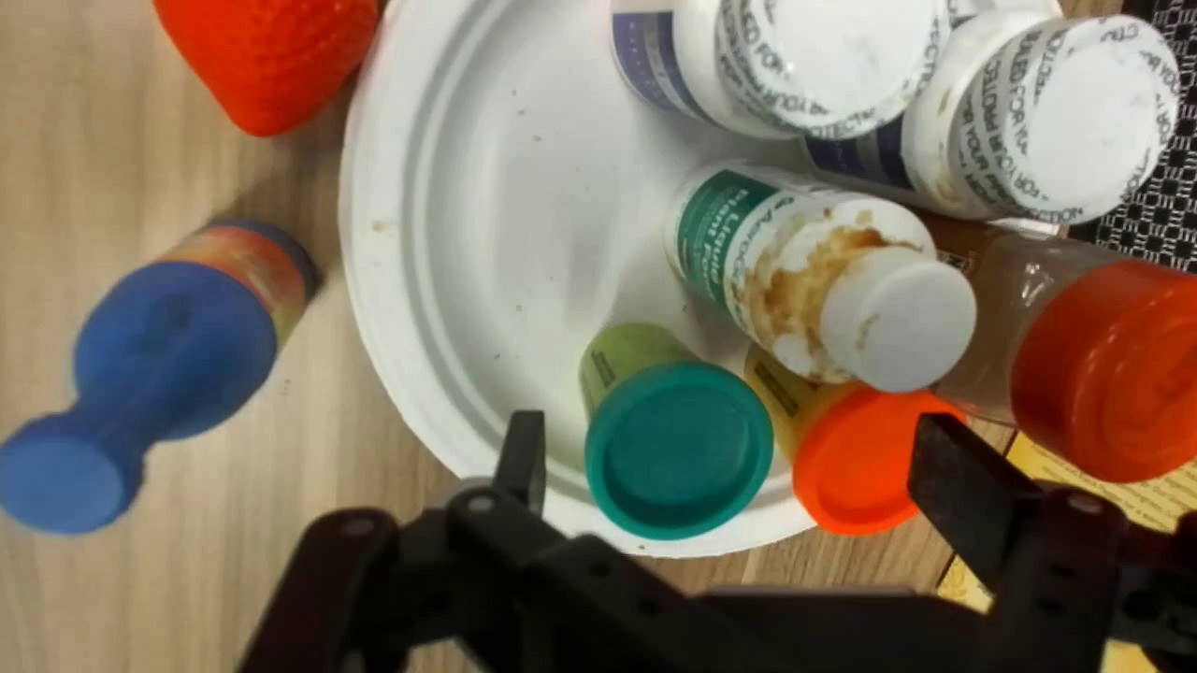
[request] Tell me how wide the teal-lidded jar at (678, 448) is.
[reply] ~4.8 cm.
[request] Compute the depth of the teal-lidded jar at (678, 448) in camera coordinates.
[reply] ~18.2 cm.
